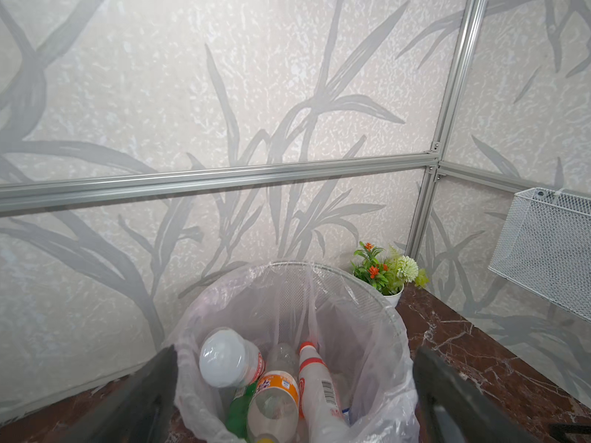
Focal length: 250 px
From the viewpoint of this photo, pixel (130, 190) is 412 mm away.
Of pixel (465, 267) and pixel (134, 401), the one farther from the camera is pixel (465, 267).
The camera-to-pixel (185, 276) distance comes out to 550 mm.
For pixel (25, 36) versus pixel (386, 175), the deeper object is pixel (386, 175).
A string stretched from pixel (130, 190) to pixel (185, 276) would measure 216 mm.
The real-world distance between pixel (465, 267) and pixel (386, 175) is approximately 353 mm.
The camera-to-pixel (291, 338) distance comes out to 427 mm.
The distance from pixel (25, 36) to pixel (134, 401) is 479 mm.
